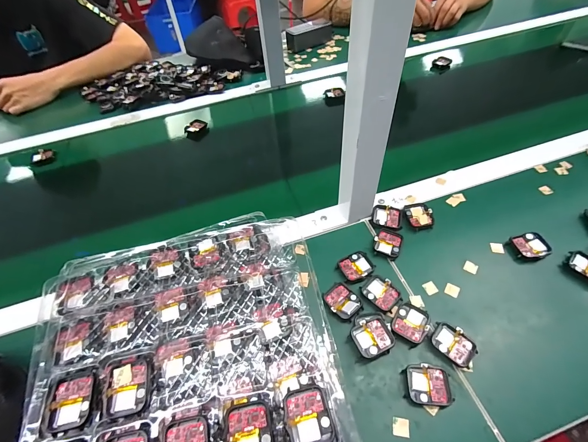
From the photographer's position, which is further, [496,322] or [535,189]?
[535,189]

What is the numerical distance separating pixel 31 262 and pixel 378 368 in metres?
0.558

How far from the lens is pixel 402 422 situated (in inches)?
11.74

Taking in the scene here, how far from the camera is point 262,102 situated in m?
0.756

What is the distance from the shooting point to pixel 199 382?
0.883ft

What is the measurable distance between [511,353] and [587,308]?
0.128 m

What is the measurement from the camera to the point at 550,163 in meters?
0.495

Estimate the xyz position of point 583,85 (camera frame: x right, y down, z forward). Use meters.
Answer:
(1.364, -0.638, 1.384)

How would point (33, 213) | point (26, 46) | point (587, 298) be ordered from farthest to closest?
point (26, 46)
point (33, 213)
point (587, 298)

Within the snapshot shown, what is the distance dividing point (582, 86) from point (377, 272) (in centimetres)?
174.7

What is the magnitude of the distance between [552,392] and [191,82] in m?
0.859

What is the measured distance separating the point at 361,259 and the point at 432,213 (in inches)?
5.43

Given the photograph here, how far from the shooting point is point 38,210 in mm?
759

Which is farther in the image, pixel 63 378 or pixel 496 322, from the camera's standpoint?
pixel 496 322

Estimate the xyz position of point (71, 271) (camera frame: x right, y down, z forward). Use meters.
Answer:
(-0.250, 0.057, 0.329)

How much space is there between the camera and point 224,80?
2.465 feet

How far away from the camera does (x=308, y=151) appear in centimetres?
82.7

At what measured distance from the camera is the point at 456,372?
32.2 cm

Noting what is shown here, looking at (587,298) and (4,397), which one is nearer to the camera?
(4,397)

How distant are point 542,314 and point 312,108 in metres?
0.622

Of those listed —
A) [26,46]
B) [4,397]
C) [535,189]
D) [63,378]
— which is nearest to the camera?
[63,378]

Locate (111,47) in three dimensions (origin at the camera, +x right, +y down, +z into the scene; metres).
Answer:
(-0.505, -0.480, 0.814)

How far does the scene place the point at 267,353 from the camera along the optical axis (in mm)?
282
